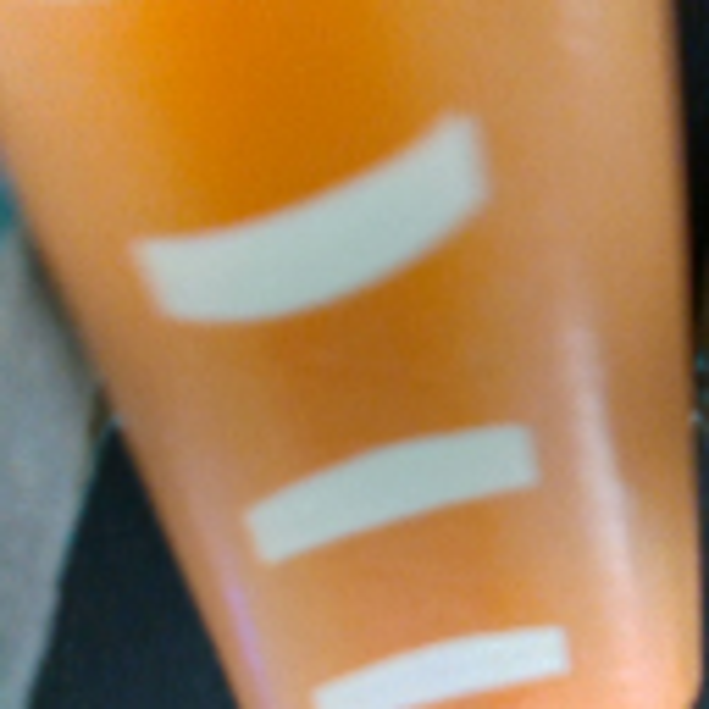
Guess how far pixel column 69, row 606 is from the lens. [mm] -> 76 mm
